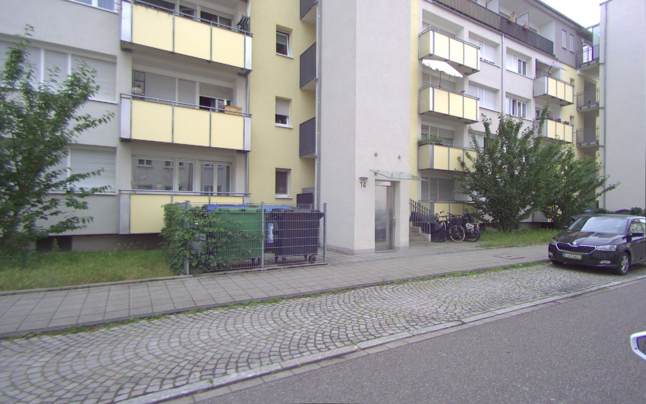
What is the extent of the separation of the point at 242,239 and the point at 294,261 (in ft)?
5.19

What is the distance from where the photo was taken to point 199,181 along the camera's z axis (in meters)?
12.6

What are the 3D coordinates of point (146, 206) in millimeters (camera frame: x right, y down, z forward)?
(-5492, 58, 10169)

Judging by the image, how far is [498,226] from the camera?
16613 millimetres

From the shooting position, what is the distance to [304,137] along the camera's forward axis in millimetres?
13320

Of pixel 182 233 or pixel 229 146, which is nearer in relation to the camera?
pixel 182 233

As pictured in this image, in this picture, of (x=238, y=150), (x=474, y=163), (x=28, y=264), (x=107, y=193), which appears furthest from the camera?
(x=474, y=163)

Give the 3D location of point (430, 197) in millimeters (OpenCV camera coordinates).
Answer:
(5955, -389, 18718)

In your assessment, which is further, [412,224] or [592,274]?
[412,224]

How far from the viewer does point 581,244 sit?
8.65 meters

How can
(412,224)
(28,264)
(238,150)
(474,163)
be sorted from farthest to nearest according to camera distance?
(474,163), (412,224), (238,150), (28,264)

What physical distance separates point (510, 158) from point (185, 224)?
1516 centimetres

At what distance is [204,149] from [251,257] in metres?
5.73

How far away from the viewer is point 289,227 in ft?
26.5

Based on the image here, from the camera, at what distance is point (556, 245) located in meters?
9.14

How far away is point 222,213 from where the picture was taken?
7358 mm

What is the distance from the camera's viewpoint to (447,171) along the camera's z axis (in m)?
18.5

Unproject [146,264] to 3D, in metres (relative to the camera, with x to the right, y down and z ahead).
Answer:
(-4.08, 1.32, 7.56)

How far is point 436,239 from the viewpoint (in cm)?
1368

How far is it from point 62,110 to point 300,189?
7888 mm

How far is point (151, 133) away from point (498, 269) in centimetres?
1064

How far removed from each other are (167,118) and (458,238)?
458 inches

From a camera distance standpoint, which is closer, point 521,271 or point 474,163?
point 521,271
